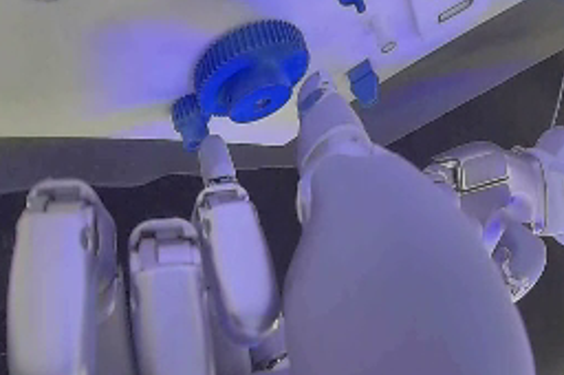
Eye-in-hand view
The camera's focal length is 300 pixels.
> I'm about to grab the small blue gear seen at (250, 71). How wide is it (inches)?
2.2
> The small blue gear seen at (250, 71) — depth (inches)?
5.3
